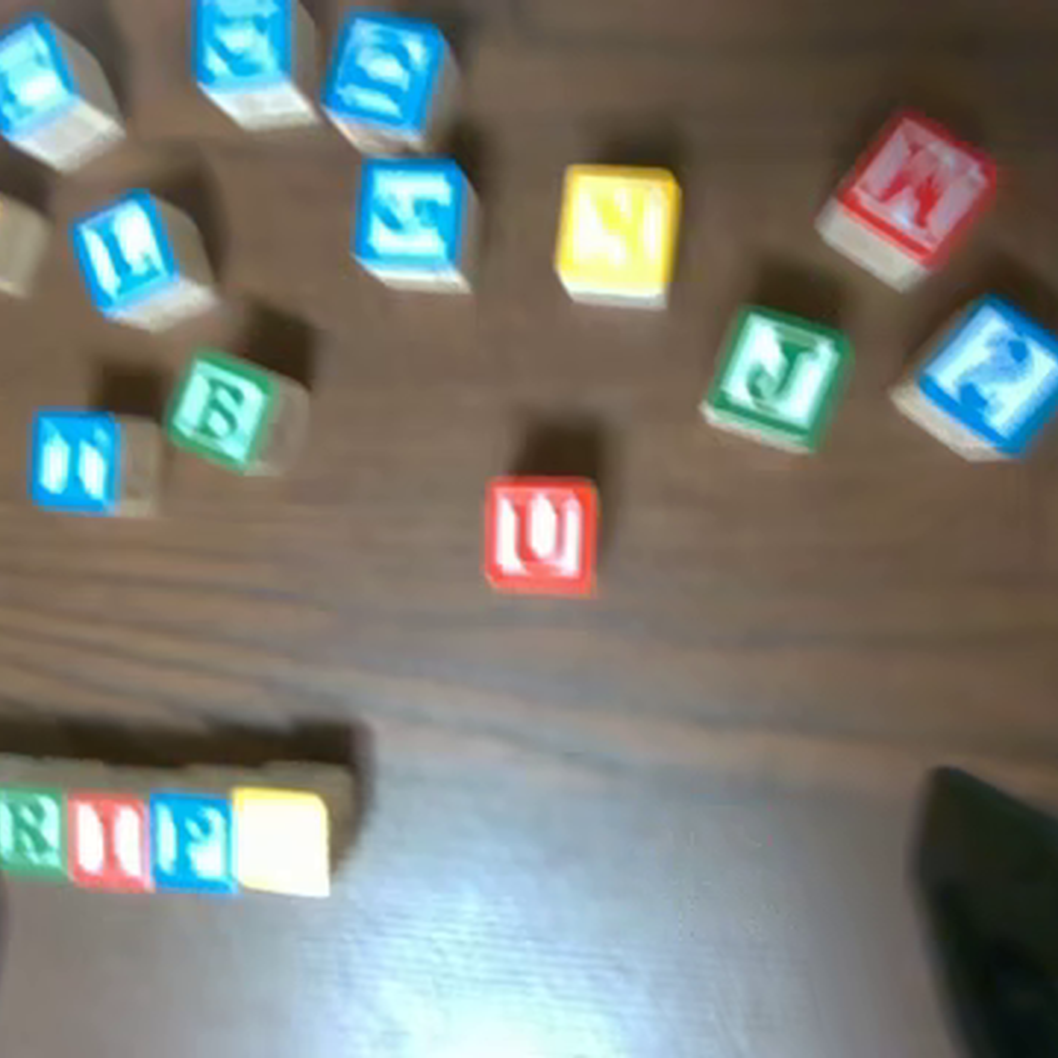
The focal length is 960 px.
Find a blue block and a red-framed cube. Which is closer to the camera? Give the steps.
Blue block: at (192, 827), depth ~ 30.6 cm
Red-framed cube: at (539, 509), depth ~ 27.4 cm
Comparison: 27.4 < 30.6
Closer to the camera: red-framed cube
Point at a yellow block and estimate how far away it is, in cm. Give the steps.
Pixel: (286, 824)
Opposite edges: (282, 792), (282, 891)
Size in pixels = 891 - 792 = 99 px
Physical size ~ 3.2 cm
Depth = focal length * physical size / size in pixels = 960 * 3.2 / 99 = 31.0 cm
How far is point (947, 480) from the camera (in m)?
0.276
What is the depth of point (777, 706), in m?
0.290
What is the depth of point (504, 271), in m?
0.304
